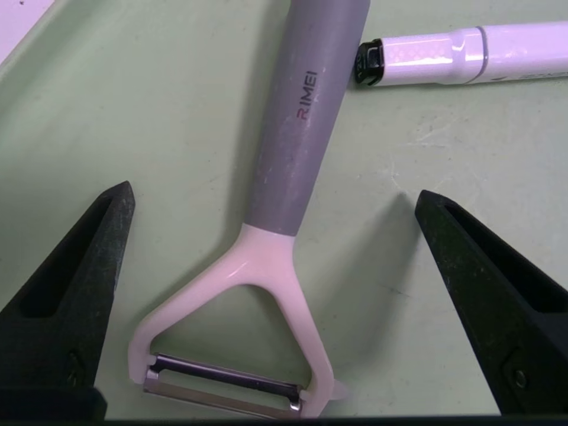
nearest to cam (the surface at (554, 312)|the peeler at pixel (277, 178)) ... The surface at (554, 312).
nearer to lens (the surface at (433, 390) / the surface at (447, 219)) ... The surface at (447, 219).
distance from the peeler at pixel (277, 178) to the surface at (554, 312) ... 71 millimeters.
